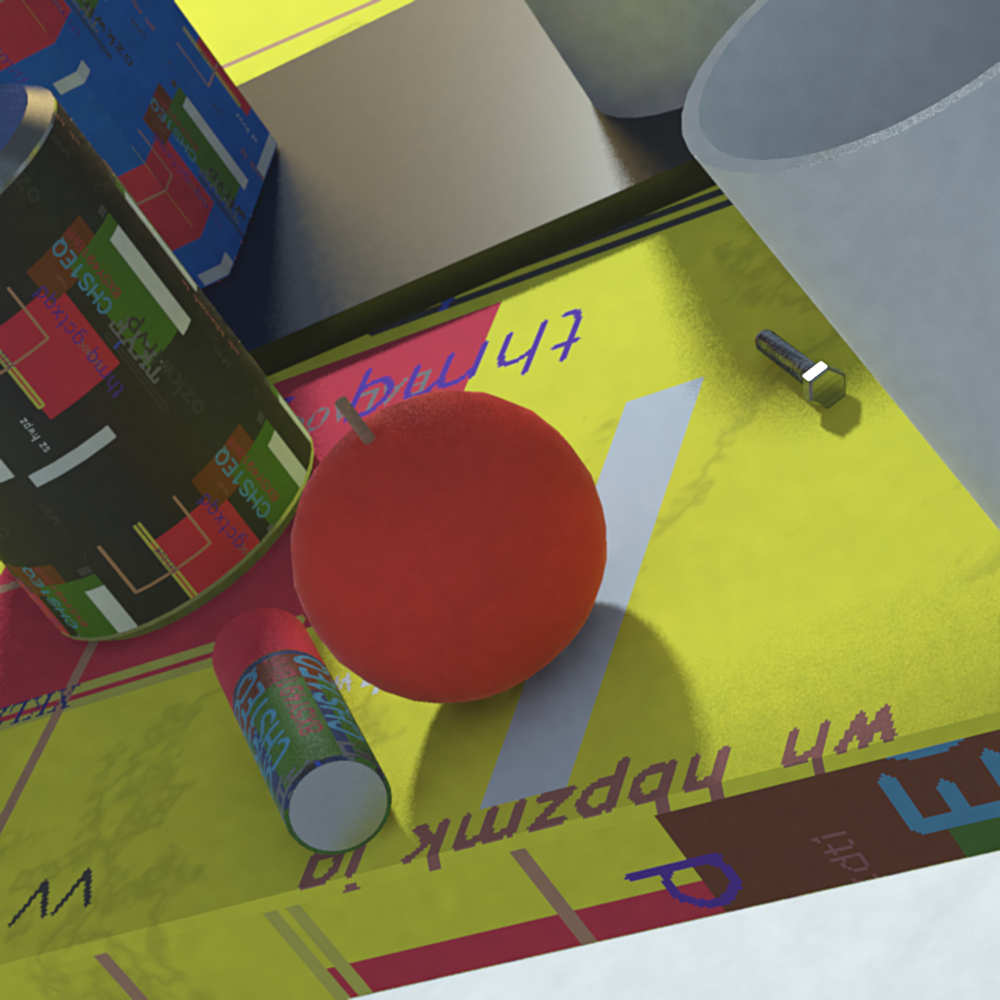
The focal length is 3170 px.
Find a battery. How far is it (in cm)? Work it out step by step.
Pixel: (301, 732)
Opposite edges: (253, 754), (347, 706)
Span in the image = √((347 - 253)² + (754 - 706)²) = 106 px
Real span ≈ 2.0 cm
Depth = focal length × real span / span in the image = 3170 × 2.0 / 106 = 59.8 cm
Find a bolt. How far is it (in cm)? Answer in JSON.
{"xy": [812, 375], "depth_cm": 62.5}
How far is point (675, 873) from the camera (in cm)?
56.9
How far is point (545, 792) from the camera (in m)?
0.58
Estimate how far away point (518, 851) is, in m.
0.58
